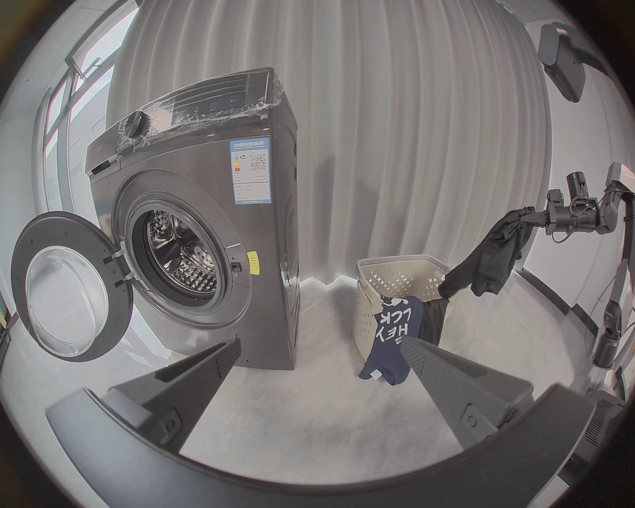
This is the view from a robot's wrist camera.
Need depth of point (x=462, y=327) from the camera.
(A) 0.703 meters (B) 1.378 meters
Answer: A
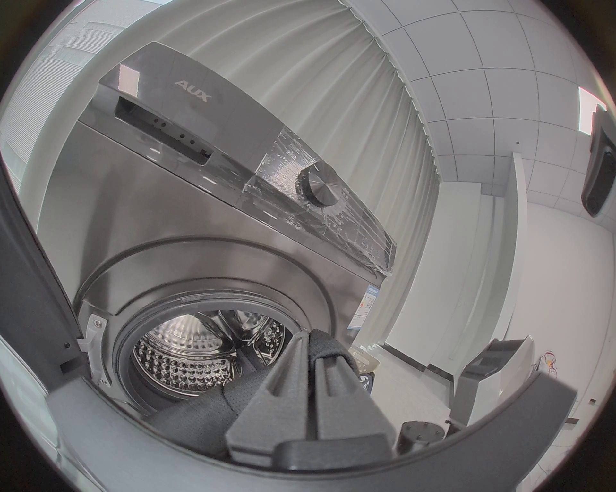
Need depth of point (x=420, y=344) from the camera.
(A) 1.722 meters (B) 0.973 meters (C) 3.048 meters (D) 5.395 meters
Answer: A
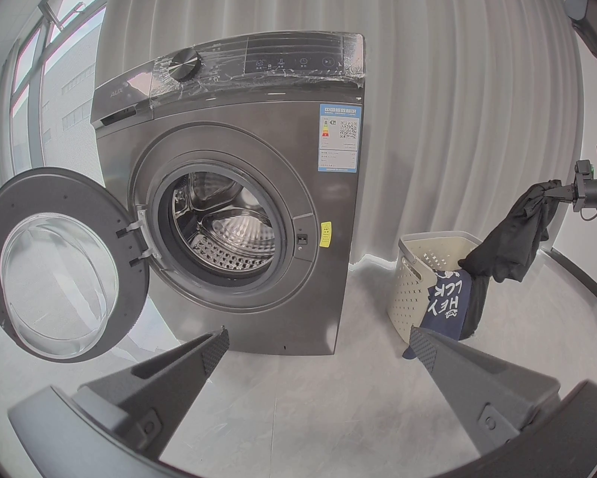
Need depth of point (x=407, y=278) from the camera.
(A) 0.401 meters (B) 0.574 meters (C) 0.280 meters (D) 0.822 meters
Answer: B
